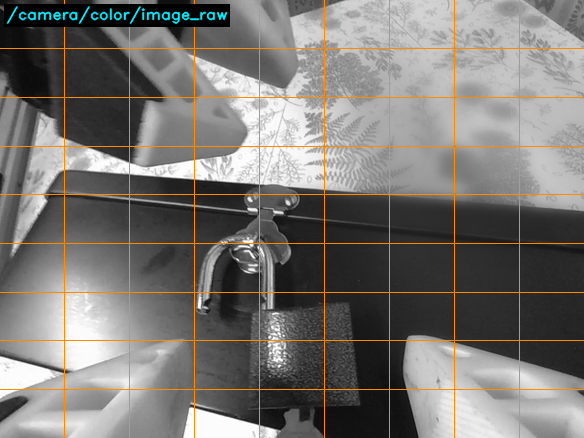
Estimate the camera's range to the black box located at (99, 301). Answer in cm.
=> 13.5
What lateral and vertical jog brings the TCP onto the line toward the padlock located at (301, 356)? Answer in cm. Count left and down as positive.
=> (-0.1, 0.2)
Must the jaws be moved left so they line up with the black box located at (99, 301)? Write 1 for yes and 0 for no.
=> 1
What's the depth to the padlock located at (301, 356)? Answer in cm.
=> 9.6
